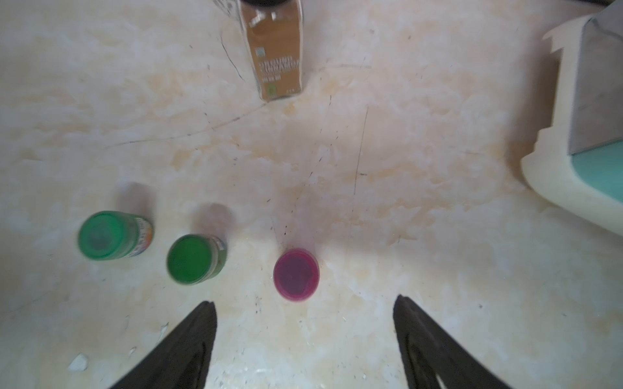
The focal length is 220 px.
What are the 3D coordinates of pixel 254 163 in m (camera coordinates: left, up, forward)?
(0.046, 0.021, 0.204)

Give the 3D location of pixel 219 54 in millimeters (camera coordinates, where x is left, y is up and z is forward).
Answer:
(87, 128, 227)

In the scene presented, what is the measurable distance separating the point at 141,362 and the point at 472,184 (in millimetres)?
258

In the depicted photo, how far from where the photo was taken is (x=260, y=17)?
5.47 inches

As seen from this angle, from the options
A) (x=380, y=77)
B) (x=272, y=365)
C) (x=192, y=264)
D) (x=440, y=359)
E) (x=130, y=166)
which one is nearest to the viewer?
(x=440, y=359)

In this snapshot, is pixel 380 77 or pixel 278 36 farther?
pixel 380 77

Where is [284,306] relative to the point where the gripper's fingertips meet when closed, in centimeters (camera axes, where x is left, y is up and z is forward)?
(1.6, -4.1, 8.5)

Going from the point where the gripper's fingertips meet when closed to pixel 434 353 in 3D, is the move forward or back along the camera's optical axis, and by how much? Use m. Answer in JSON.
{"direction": "back", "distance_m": 0.025}

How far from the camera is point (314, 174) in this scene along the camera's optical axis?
0.668 feet

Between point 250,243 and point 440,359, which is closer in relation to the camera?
point 440,359

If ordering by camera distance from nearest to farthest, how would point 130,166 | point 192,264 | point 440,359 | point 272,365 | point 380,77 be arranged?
point 440,359
point 192,264
point 272,365
point 130,166
point 380,77

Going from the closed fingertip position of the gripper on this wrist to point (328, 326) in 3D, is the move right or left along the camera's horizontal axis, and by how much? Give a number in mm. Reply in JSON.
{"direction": "right", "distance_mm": 20}

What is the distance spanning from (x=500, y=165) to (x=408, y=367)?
8.47 inches

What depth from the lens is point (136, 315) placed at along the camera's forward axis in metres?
0.17

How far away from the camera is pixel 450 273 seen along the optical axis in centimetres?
19.0

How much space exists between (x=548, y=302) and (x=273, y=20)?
306 mm

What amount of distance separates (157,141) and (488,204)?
1.035 ft

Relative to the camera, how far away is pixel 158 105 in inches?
8.37

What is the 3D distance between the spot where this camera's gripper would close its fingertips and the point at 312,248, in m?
0.10

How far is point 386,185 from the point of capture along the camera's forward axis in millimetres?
204

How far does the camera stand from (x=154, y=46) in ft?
0.74

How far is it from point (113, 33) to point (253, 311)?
294 millimetres

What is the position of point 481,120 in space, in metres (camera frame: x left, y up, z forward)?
(-0.181, 0.064, 0.223)

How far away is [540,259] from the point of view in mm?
196

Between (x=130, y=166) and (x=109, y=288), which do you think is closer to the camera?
(x=109, y=288)

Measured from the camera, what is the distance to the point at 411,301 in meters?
0.09

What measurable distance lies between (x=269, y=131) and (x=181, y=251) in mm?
121
